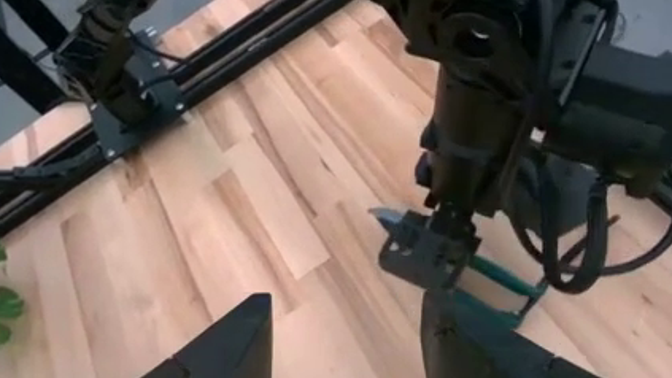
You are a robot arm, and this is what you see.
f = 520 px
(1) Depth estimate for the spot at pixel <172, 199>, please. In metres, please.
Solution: 0.604 meters
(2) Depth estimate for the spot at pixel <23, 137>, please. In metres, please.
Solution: 0.753 meters
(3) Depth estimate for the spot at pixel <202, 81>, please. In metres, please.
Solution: 0.678 meters
